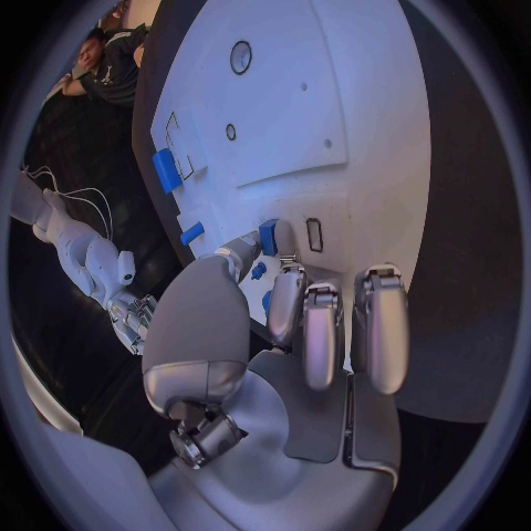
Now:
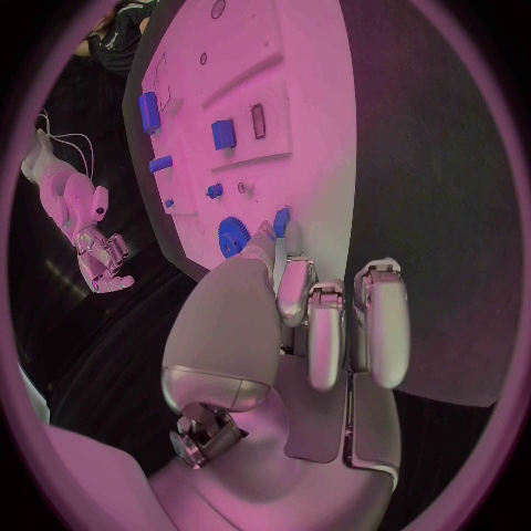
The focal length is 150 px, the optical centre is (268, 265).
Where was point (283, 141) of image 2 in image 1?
[341, 260]
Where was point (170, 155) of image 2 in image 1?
[200, 222]
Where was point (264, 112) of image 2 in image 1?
[322, 229]
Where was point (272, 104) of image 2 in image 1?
[332, 222]
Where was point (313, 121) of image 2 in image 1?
[374, 245]
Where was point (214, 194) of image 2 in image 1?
[258, 275]
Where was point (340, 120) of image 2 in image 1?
[401, 249]
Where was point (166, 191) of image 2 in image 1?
[198, 249]
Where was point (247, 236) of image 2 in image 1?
hidden
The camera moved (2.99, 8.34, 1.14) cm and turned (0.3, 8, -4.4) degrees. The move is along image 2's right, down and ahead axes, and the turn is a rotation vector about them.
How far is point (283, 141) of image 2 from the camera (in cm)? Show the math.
Same point in image 1: (341, 260)
Lens distortion: too large to triangulate
Depth by eye ≈ 10.6 cm
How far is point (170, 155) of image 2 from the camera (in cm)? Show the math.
Same point in image 1: (200, 222)
Lens distortion: too large to triangulate
Depth by eye ≈ 19.3 cm
